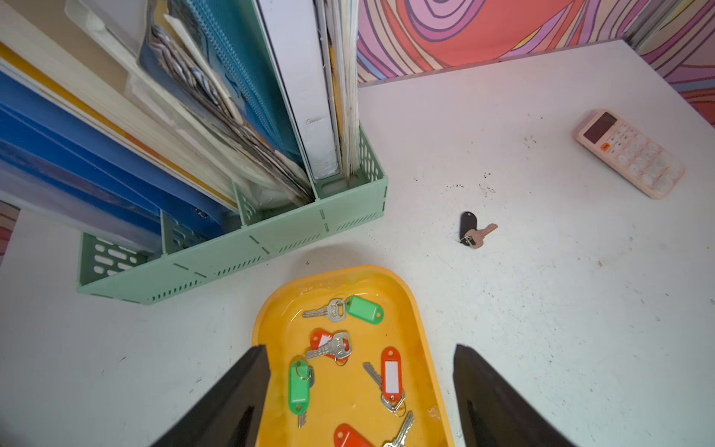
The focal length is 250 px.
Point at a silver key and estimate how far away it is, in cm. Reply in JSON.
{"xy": [331, 311], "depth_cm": 30.8}
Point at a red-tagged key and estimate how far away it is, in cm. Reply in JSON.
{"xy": [391, 360], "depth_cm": 28.5}
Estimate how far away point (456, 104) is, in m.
0.453
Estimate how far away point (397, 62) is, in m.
0.481
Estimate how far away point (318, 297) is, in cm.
31.1
